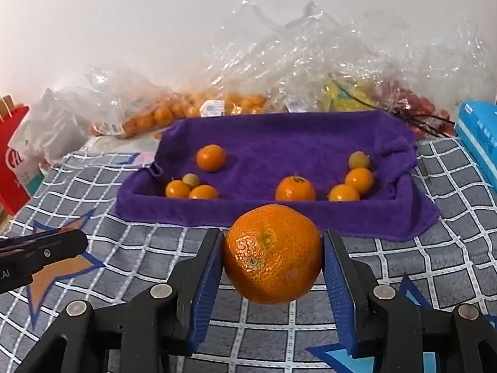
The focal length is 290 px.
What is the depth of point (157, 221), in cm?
32.9
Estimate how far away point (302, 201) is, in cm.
29.0
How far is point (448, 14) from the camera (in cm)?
45.2
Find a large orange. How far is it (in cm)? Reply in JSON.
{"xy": [272, 253], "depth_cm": 10.2}
